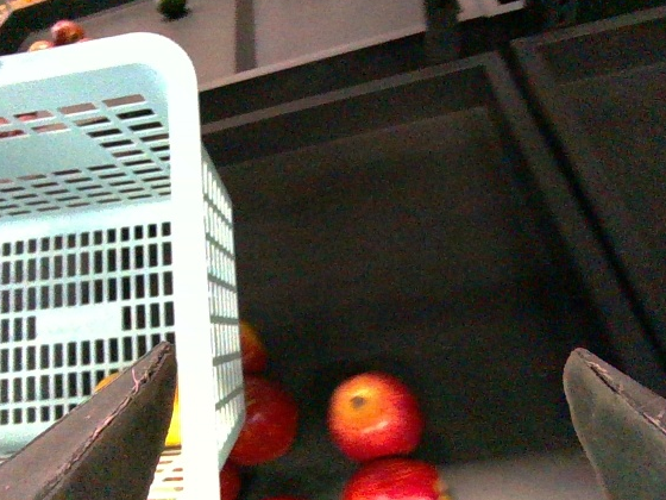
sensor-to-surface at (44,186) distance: 39.8 centimetres.
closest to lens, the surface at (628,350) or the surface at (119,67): The surface at (119,67).
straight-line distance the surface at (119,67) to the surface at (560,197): 45.1 centimetres.
